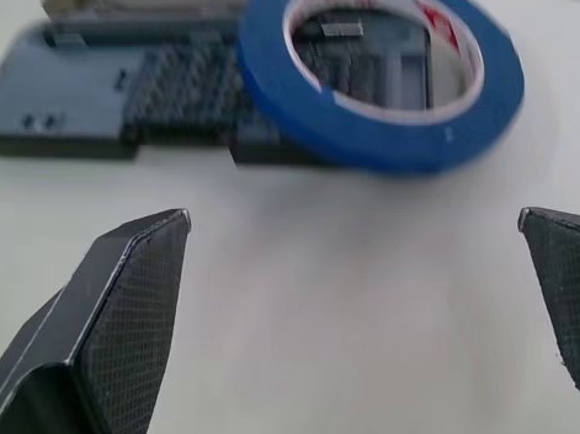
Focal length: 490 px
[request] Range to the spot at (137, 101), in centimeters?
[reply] 21.0 cm
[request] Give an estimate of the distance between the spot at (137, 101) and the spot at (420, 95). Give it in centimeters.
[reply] 12.0 cm
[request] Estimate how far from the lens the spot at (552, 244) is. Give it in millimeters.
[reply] 92 mm
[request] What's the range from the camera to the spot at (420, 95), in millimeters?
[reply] 197 mm
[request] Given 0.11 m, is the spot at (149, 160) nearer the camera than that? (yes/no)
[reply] No
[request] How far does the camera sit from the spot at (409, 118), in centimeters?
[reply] 17.3 cm
